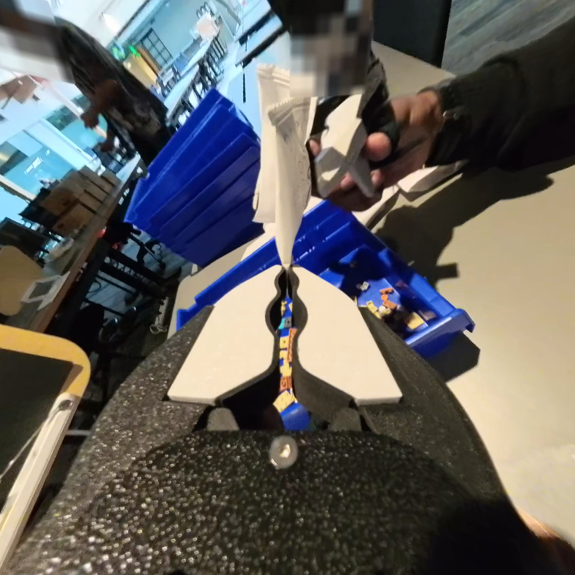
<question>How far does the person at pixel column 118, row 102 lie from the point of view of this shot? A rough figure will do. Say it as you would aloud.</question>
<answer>One hundred seventy-three centimetres.</answer>
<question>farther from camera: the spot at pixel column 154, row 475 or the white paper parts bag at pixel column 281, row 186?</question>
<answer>The white paper parts bag at pixel column 281, row 186.</answer>
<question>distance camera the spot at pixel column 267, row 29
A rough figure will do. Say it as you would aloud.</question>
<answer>Two hundred ninety-four centimetres.</answer>
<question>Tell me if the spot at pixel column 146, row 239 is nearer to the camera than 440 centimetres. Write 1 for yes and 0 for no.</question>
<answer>1</answer>
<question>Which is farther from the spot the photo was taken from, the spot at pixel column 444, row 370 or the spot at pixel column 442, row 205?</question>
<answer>The spot at pixel column 442, row 205.</answer>
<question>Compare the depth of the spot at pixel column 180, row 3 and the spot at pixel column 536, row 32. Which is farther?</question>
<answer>The spot at pixel column 180, row 3.</answer>
